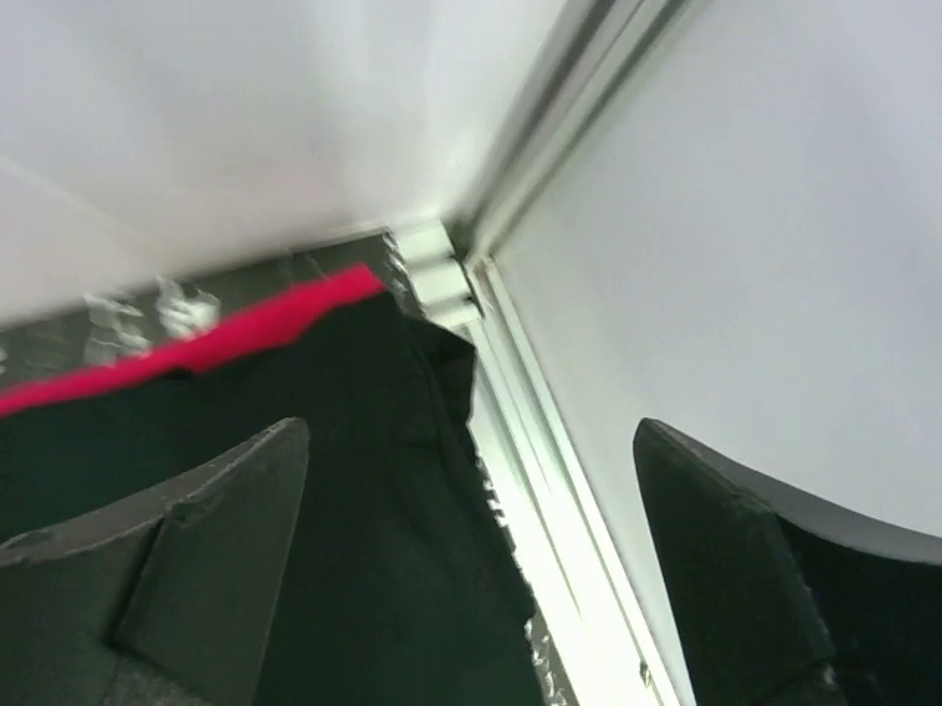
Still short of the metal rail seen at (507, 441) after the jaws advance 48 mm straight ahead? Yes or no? Yes
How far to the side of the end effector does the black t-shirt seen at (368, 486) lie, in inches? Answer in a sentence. The TCP must translate sideways to align with the black t-shirt seen at (368, 486), by 2 in left.
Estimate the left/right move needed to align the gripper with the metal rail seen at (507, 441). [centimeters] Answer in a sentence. Taken left-right from the claw, the metal rail seen at (507, 441) is located 2 cm right.
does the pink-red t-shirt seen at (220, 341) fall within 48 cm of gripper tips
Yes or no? Yes
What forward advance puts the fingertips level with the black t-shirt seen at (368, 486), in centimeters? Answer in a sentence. In the gripper's forward direction, the gap from the tips to the black t-shirt seen at (368, 486) measures 4 cm.
